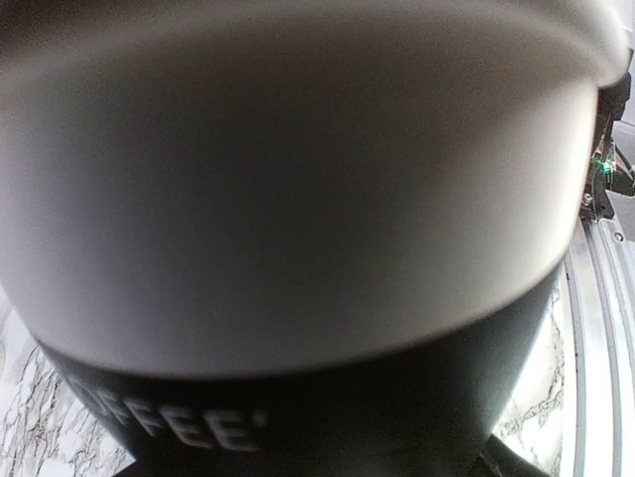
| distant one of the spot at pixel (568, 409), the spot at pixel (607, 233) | spot at pixel (607, 233) |
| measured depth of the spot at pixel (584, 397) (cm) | 14 |
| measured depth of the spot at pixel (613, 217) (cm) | 23 |
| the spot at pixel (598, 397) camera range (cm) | 14 |
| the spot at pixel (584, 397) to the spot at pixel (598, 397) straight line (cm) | 1 |
